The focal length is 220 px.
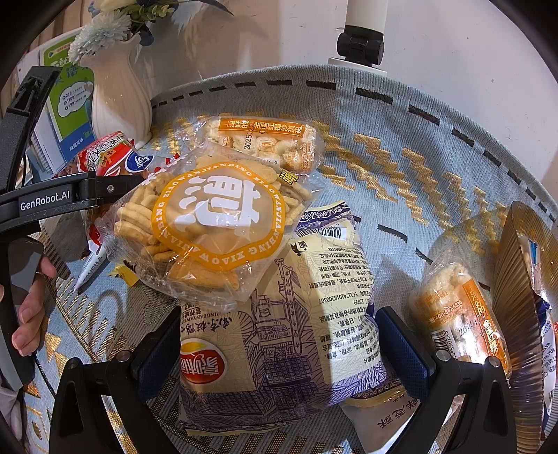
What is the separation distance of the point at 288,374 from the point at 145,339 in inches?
2.29

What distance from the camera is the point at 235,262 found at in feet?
0.232

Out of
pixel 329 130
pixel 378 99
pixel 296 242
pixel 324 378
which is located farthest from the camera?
pixel 329 130

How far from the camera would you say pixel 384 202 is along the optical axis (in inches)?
5.99

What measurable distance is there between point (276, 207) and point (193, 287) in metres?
0.044

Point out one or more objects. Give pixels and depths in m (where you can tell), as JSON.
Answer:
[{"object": "woven grey cloth", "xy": [400, 116], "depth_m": 0.112}, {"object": "cream chip bag", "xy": [279, 332], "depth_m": 0.066}, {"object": "clear cracker bag", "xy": [213, 223]}, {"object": "wrapped rice cake", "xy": [264, 143], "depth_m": 0.118}]

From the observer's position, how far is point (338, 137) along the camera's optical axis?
0.141 m

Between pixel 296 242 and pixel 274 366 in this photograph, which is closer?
pixel 274 366

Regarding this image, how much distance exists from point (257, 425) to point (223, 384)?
23 mm

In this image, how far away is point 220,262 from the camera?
0.070 metres

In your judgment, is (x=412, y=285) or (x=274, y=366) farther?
(x=412, y=285)

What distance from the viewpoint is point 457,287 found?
0.076 meters

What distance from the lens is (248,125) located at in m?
0.117

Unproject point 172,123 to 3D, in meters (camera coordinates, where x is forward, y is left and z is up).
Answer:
(0.233, 0.148, 0.170)

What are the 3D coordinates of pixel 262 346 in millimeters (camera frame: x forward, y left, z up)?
(65, 6, -32)

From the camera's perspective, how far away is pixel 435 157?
12.3cm

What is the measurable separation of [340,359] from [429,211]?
0.524ft

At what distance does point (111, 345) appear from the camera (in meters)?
0.092
